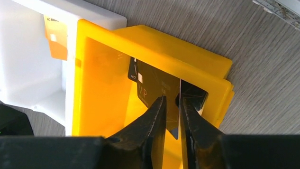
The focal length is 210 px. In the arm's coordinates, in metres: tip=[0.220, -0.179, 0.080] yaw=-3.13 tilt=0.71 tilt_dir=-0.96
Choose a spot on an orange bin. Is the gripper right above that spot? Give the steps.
Orange bin: at (101, 83)
Going straight down, the gripper lands at: (180, 94)
Offset right in the image ≈ -0.082 m
Offset up in the image ≈ -0.003 m
Image right, in the arm's axes = (cos(yaw), sin(yaw)) = (cos(-3.13), sin(-3.13)) = (-1.000, -0.012)
Image up, in the arm's axes = (-sin(yaw), cos(yaw)) = (0.012, -1.000)
Move = offset right · image right + offset up · image up = -0.082 · (-1.000, -0.012) + (-0.003) · (0.012, -1.000) = (0.082, 0.004) m
New position = tip + move = (0.220, -0.179) + (0.082, 0.004) = (0.302, -0.175) m
Distance to move = √(0.082² + 0.004²) = 0.082 m
Lined up (within 0.02 m)? 0.082 ≥ 0.02, so no
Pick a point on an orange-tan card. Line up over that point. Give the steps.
Orange-tan card: at (55, 37)
Going straight down, the gripper lands at: (180, 94)
Offset right in the image ≈ -0.170 m
Offset up in the image ≈ 0.034 m
Image right, in the arm's axes = (cos(yaw), sin(yaw)) = (cos(-3.13), sin(-3.13)) = (-1.000, -0.012)
Image up, in the arm's axes = (-sin(yaw), cos(yaw)) = (0.012, -1.000)
Move = offset right · image right + offset up · image up = -0.170 · (-1.000, -0.012) + 0.034 · (0.012, -1.000) = (0.170, -0.032) m
New position = tip + move = (0.220, -0.179) + (0.170, -0.032) = (0.390, -0.211) m
Distance to move = √(0.170² + (-0.032)²) = 0.173 m
Lined up already (within 0.02 m)? 0.173 ≥ 0.02, so no
